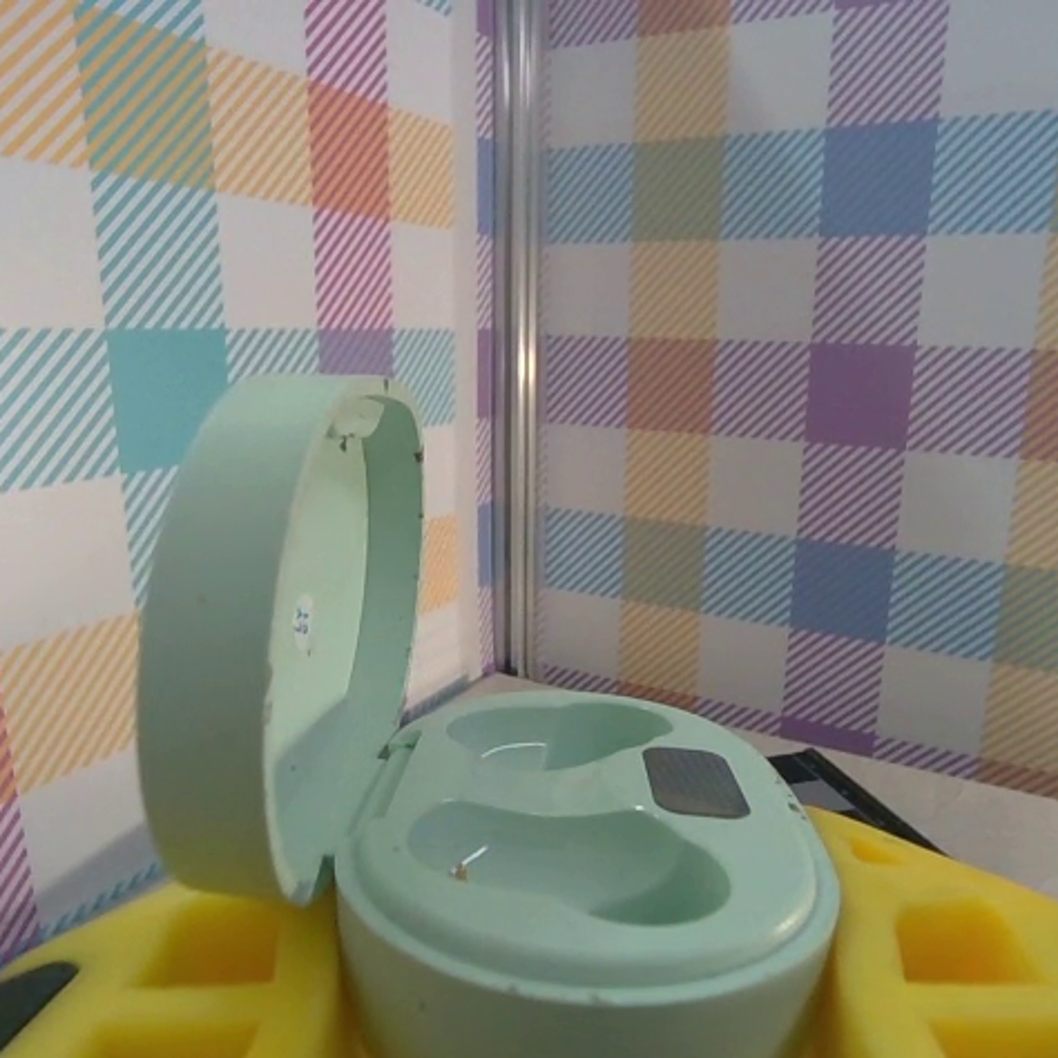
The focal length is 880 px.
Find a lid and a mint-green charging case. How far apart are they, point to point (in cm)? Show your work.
Lid: at (262, 652), depth ≈ 5.2 cm
Mint-green charging case: at (583, 882), depth ≈ 7.0 cm
Offset across the image ≈ 2.8 cm
Depth offset = 7.0 − 5.2 = 1.8 cm
Total distance = √(offset across the image² + depth offset²) = √(2.8² + 1.8²) = 3.3 cm
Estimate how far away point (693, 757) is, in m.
0.087
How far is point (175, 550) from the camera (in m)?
0.055
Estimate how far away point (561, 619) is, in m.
0.948
